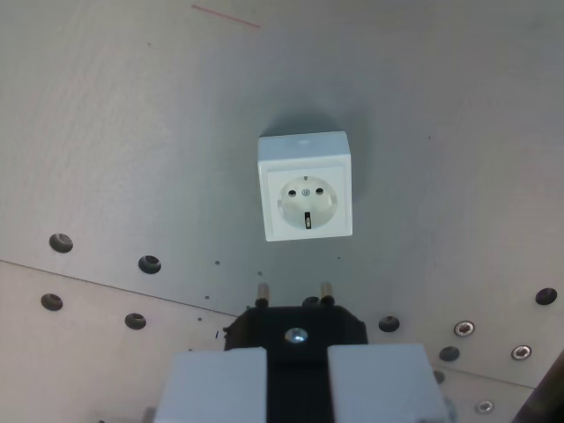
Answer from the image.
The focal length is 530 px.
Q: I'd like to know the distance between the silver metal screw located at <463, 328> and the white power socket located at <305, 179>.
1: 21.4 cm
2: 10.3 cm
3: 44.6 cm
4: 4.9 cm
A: 1: 21.4 cm
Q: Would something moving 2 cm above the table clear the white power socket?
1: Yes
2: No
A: 2: No
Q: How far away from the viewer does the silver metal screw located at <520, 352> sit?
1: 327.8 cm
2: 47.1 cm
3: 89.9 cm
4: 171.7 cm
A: 2: 47.1 cm
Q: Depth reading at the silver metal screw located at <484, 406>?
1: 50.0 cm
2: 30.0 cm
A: 1: 50.0 cm
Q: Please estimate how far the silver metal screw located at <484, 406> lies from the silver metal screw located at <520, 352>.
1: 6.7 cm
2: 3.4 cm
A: 1: 6.7 cm
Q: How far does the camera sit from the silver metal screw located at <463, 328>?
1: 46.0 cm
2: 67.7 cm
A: 1: 46.0 cm
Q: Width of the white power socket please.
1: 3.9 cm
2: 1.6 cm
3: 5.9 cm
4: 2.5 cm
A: 3: 5.9 cm
